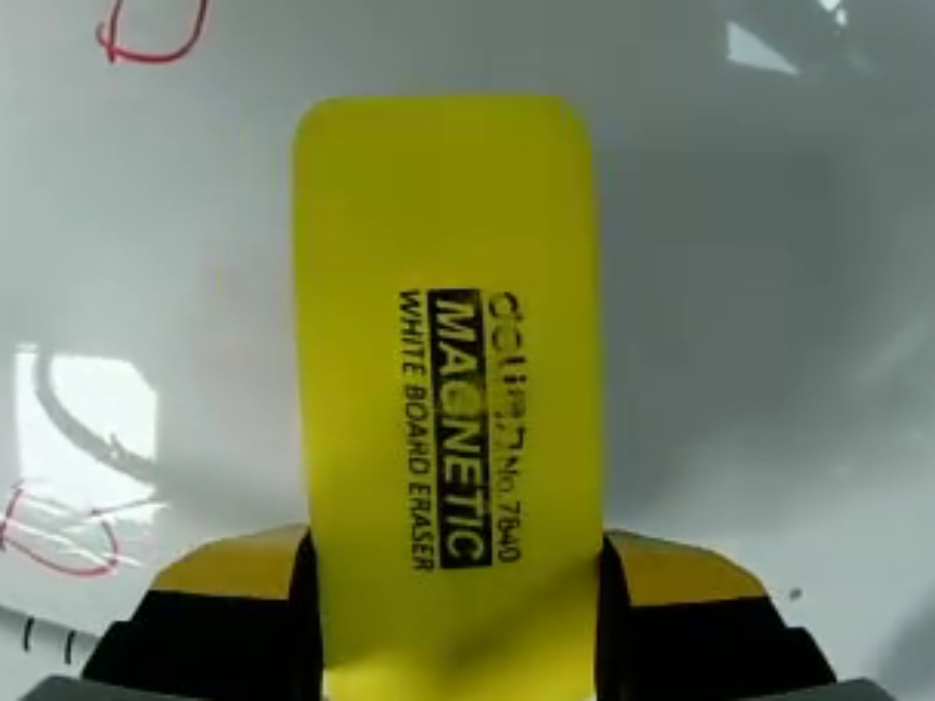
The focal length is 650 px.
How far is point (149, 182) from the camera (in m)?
0.160
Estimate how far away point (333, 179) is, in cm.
9.6
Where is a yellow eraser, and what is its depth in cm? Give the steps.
Location: (447, 259)
Endpoints: (304, 414), (599, 400)
Span in pixels = √((599 − 304)² + (414 − 400)²) = 295 px
Actual span ≈ 4.4 cm
Depth = focal length × actual span ÷ span in pixels = 650 × 4.4 ÷ 295 = 9.7 cm
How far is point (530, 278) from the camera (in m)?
0.096
